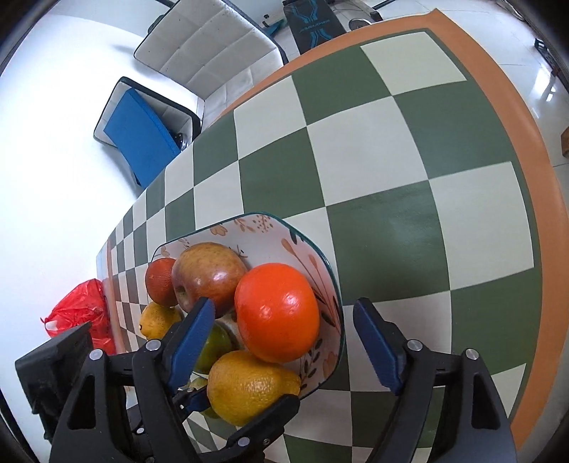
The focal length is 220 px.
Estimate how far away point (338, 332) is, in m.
0.123
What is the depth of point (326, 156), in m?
0.160
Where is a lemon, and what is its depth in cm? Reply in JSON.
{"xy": [244, 385], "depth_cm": 11.4}
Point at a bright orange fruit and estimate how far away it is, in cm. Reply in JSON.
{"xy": [275, 301], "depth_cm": 10.5}
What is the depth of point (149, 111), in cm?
63.3
